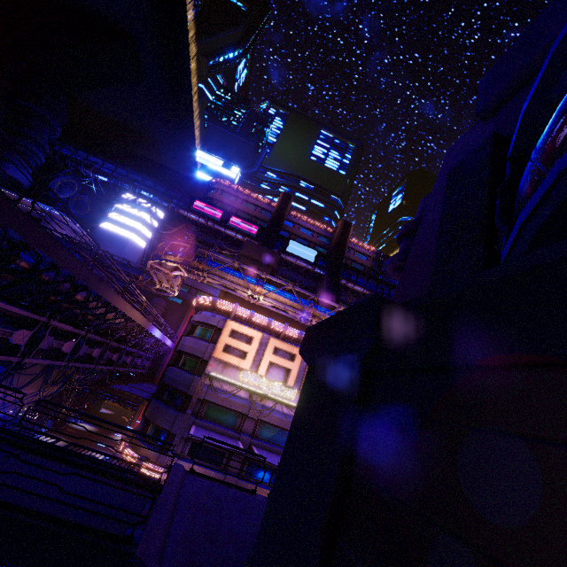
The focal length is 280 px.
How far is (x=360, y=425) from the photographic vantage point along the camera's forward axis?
4398 mm

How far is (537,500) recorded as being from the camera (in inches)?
77.5

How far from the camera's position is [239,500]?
9.48 m

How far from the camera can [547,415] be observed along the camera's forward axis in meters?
2.11

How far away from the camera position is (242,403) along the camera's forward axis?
2455 centimetres

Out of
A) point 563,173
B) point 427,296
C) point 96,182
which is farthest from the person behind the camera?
point 96,182

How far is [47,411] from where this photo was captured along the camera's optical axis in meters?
45.4

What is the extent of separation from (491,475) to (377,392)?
6.58ft

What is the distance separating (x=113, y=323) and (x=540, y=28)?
24909 mm

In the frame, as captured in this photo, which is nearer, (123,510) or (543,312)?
(543,312)

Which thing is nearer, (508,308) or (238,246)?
(508,308)

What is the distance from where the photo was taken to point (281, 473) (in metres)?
6.29

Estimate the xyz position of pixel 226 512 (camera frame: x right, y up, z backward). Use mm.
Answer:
(-1657, -6639, -8219)

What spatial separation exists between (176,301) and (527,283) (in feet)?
195

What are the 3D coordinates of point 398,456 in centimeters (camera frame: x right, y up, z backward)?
(137, -206, -338)

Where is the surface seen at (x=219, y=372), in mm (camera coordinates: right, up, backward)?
(-5406, -7493, -23859)

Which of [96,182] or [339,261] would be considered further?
[96,182]

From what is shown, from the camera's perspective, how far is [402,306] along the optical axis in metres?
4.33

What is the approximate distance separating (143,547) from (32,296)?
13.5 m

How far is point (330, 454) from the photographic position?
15.0 ft

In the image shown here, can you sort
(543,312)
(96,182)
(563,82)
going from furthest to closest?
(96,182) > (563,82) > (543,312)

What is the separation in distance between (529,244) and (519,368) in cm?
172

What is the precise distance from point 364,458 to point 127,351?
111 ft
